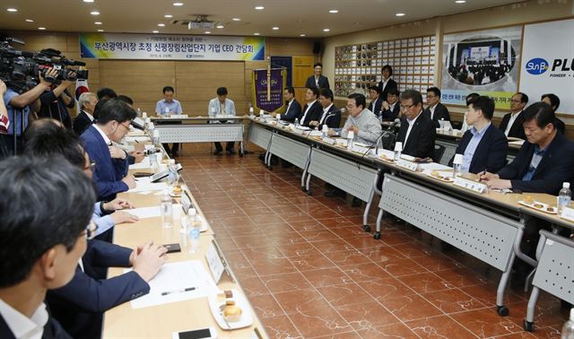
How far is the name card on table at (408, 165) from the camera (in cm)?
417.8
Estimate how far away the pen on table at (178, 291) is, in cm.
174.0
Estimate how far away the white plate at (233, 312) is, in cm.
158.5
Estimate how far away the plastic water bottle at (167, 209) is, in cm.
260.8
